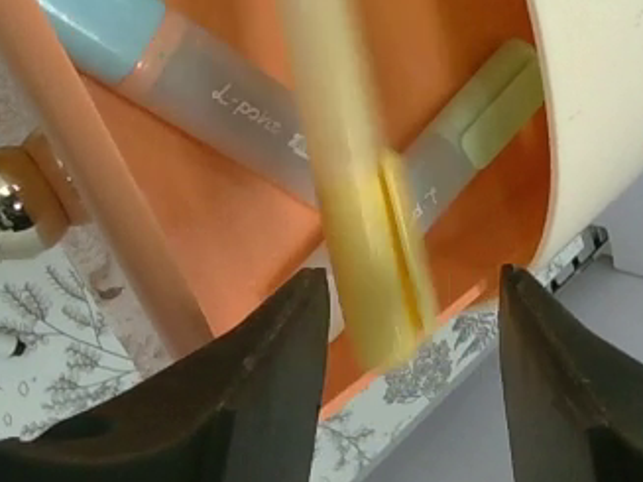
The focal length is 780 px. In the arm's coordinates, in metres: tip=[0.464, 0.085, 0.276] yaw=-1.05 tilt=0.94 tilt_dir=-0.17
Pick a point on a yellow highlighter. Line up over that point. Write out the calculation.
Yellow highlighter: at (374, 242)
Where the gripper would land: (370, 262)
Offset right in the image ≈ 0.001 m
Offset up in the image ≈ 0.004 m
Image right, in the arm's axes = (cos(yaw), sin(yaw)) = (cos(-1.05), sin(-1.05)) = (0.498, -0.867)
Image up, in the arm's axes = (-sin(yaw), cos(yaw)) = (0.867, 0.498)
Move = offset right · image right + offset up · image up = 0.001 · (0.498, -0.867) + 0.004 · (0.867, 0.498) = (0.004, 0.001) m
Target = tip + move = (0.464, 0.085) + (0.004, 0.001) = (0.468, 0.086) m
Distance to move = √(0.004² + 0.001²) = 0.004 m
Lined up already (within 0.02 m)? 0.004 < 0.02, so yes
